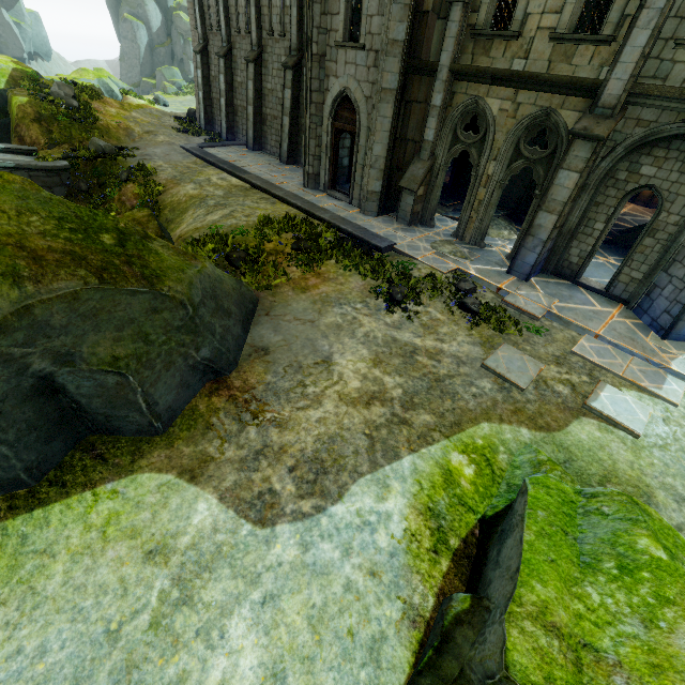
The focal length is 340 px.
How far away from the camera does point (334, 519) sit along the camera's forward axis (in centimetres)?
507

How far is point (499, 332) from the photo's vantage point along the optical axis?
8.70m

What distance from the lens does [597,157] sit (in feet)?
29.3

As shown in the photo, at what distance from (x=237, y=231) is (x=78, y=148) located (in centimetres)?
1274

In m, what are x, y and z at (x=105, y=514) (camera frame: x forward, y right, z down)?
(4.83, -3.34, 2.42)

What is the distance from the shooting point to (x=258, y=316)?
28.5 feet

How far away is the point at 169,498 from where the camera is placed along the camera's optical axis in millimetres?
5078

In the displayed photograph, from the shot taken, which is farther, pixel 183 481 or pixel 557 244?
pixel 557 244

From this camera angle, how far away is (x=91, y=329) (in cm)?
519

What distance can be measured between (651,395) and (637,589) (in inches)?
214

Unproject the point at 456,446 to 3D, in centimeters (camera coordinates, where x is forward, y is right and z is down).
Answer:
(629, 209, 192)

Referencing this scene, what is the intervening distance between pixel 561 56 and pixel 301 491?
11977 mm

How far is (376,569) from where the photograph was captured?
4.63 metres

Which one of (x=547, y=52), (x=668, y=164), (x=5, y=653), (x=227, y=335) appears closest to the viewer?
(x=5, y=653)

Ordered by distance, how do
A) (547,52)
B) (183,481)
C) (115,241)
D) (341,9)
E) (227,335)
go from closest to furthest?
(183,481)
(115,241)
(227,335)
(547,52)
(341,9)

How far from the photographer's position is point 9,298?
453 centimetres

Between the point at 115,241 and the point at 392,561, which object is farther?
the point at 115,241

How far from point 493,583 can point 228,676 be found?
3.21 metres

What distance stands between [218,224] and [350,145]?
8.28 meters

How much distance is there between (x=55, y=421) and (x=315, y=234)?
870 cm

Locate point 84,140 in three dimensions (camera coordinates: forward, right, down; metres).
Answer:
(17.61, -13.29, -10.37)

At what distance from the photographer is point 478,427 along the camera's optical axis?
6.64 m

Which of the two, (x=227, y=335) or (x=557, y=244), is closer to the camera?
(x=227, y=335)
